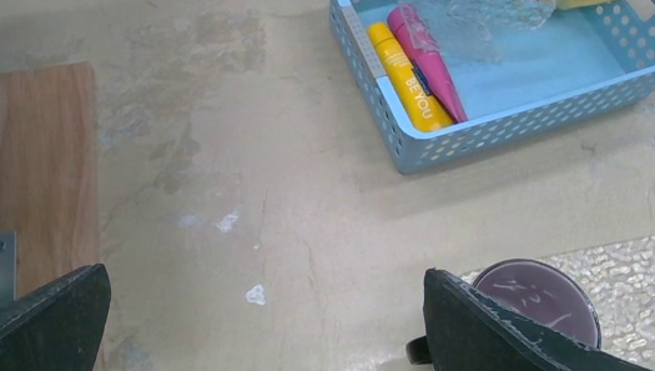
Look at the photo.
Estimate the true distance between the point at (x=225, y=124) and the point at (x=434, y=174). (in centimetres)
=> 20.4 cm
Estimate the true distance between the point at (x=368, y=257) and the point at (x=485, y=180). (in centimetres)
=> 13.6 cm
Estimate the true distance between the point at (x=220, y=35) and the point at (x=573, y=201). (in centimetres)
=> 38.2 cm
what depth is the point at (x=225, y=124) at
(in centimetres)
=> 51.4 cm
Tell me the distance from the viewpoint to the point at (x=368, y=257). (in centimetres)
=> 46.8 cm
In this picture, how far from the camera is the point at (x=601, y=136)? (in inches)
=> 21.2 in
